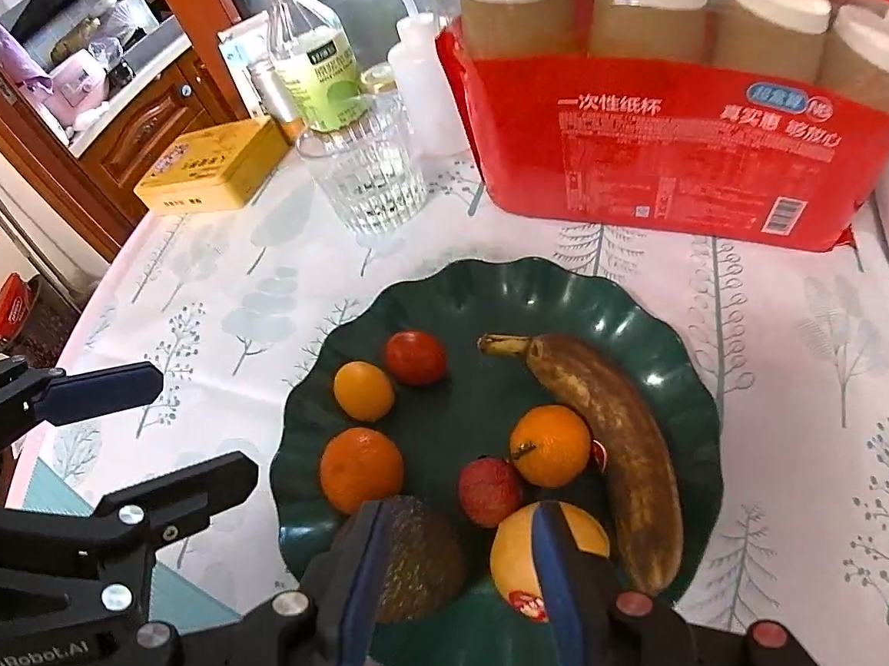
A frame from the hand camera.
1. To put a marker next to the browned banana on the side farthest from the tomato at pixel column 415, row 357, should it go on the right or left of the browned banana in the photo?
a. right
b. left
a
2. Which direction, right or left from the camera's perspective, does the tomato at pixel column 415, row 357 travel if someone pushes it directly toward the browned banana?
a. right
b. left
a
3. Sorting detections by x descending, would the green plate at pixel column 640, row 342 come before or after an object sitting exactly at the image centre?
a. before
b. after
a
